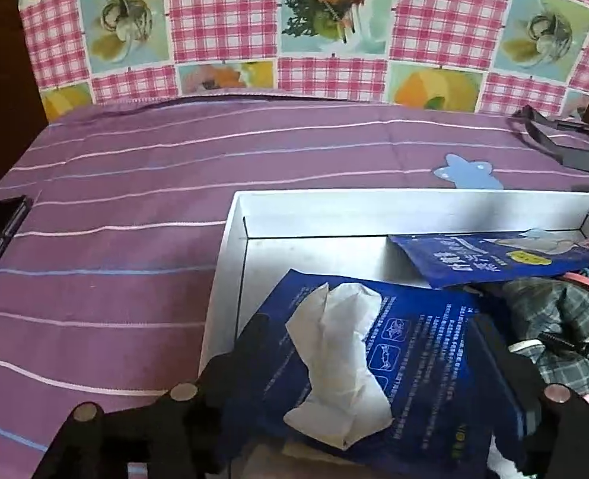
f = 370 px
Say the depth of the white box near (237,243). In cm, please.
20.9 centimeters.
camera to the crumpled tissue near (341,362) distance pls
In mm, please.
133 millimeters.
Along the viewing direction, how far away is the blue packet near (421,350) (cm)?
13.9 centimeters.
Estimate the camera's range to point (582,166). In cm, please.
28.7 centimeters.
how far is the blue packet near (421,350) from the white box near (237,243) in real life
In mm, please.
118 millimeters.
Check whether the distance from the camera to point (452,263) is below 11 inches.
Yes.
